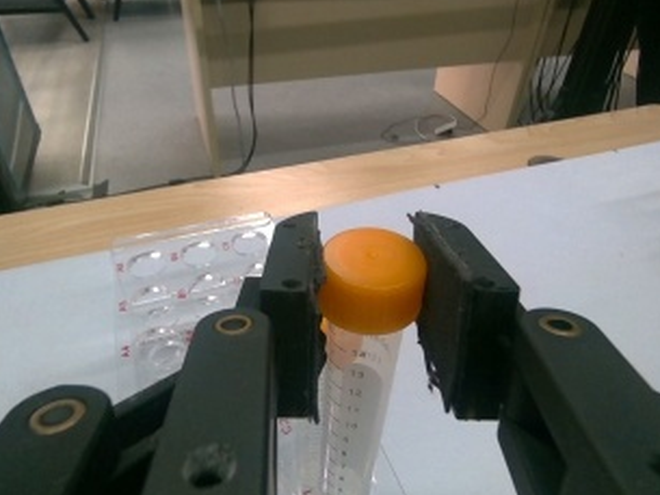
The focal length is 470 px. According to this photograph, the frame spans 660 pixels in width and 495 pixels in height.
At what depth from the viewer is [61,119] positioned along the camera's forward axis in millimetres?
1955

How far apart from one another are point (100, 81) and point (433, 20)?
1.70 meters

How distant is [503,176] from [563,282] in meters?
0.13

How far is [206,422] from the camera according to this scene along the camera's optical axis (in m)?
0.05

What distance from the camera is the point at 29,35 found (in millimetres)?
2845

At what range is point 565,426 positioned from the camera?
5.7 centimetres

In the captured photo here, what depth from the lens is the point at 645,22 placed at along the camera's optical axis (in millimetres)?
1261

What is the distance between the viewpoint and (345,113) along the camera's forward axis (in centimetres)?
204.2

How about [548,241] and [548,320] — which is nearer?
[548,320]

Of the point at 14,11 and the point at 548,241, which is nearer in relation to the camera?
the point at 548,241

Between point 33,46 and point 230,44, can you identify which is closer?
point 230,44

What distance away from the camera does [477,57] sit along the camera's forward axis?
1583 mm

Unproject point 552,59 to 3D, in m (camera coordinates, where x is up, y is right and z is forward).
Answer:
(0.672, 0.794, 1.686)

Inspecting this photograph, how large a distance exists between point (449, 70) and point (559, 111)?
0.78 metres

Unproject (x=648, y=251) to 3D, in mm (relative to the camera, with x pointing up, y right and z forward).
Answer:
(-3, 227, 340)

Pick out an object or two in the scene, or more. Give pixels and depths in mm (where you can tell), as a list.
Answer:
- clear rack (187, 279)
- tube (358, 344): 100 mm

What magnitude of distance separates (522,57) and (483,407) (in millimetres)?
1798

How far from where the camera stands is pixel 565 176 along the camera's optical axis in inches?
16.40
